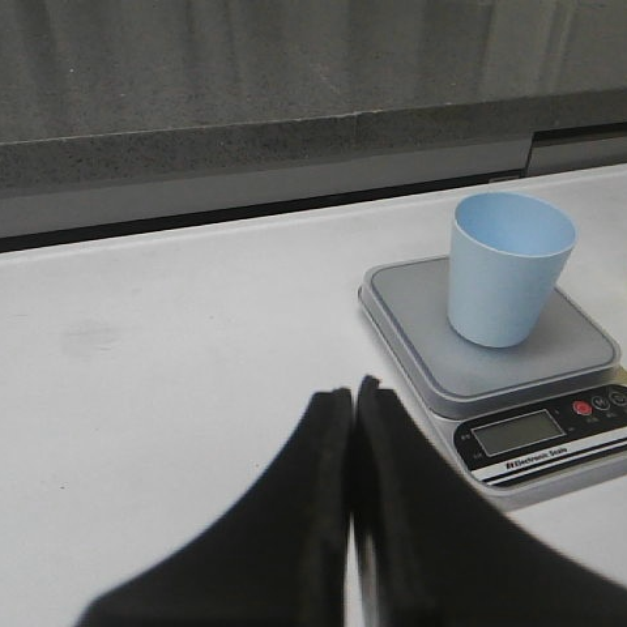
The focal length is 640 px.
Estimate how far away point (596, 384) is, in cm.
42.0
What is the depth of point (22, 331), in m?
0.460
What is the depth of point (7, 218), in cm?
52.9
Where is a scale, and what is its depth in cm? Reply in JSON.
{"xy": [541, 418], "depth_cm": 39.5}
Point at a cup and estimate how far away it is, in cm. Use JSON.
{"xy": [512, 241], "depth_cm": 43.1}
